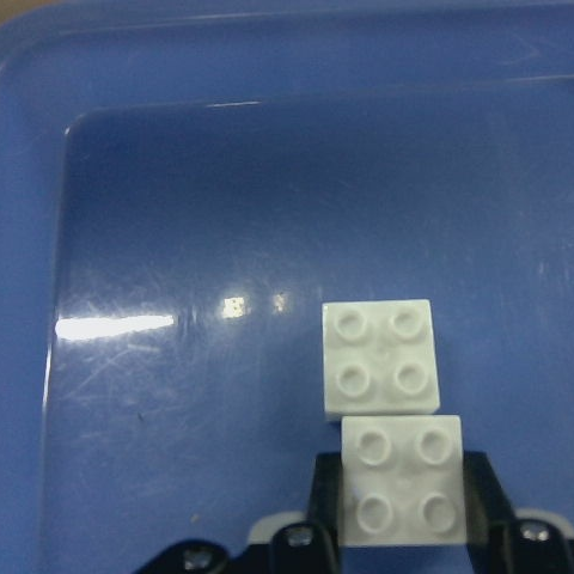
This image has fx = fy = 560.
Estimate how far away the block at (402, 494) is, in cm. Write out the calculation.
True size: about 3.1 cm
Opposite edges: (401, 417), (403, 545)
Size in pixels = sqrt((403 - 401)^2 + (545 - 417)^2) = 128 px
Depth = focal length * true size / size in pixels = 560 * 3.1 / 128 = 13.6 cm
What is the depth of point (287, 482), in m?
0.161
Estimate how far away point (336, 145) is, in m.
0.206
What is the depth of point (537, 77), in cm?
22.1
